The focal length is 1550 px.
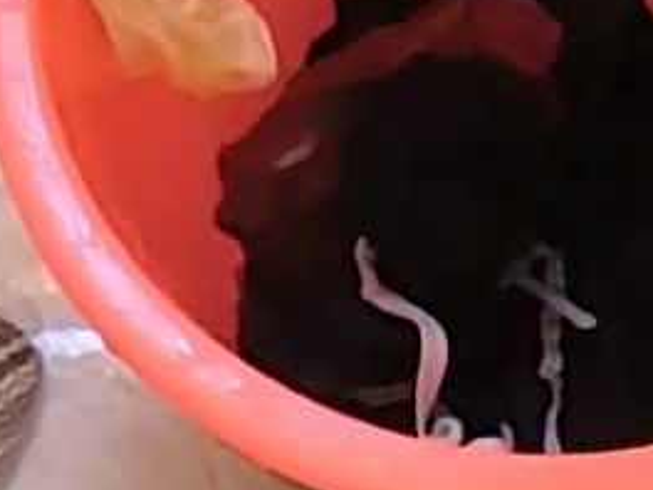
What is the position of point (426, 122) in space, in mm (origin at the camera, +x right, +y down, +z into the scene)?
(40, -49, 622)

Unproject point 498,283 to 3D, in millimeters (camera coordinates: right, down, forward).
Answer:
(70, 16, 628)

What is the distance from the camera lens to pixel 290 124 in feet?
2.138

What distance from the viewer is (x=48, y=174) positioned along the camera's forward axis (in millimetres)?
422

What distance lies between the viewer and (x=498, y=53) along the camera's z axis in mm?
620

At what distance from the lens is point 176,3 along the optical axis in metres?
0.490

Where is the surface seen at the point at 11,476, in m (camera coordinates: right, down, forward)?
(-0.136, 0.100, 0.697)

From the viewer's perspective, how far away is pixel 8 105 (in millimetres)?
434

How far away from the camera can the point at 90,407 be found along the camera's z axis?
2.300 ft

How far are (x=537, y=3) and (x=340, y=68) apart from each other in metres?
0.087

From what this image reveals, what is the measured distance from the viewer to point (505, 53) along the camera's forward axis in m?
0.620

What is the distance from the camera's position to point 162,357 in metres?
0.413

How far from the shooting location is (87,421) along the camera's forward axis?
0.700 m

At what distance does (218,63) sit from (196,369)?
153 millimetres
